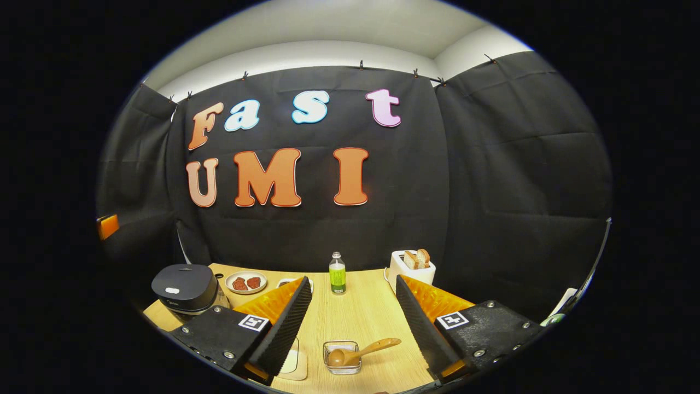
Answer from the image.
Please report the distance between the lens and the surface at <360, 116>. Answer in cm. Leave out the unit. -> 78.9
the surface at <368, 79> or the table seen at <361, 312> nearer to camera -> table seen at <361, 312>
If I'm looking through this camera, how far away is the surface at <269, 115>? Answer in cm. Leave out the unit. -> 74.0
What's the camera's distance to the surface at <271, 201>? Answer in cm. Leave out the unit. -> 78.1
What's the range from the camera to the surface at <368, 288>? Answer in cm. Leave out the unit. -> 63.8
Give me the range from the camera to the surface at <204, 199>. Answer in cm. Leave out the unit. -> 74.7
